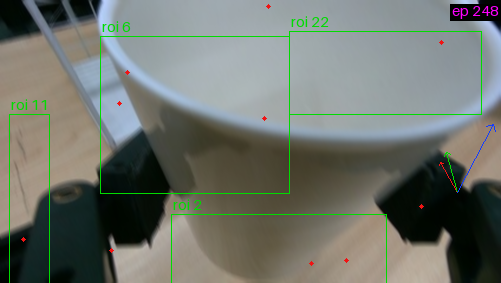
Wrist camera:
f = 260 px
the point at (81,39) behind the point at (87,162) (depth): 13.6 cm.
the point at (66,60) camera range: 20.6 cm.
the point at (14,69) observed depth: 32.5 cm.
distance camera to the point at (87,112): 28.1 cm.
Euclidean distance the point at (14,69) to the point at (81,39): 9.3 cm.
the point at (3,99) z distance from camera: 28.9 cm.
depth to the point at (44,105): 28.6 cm.
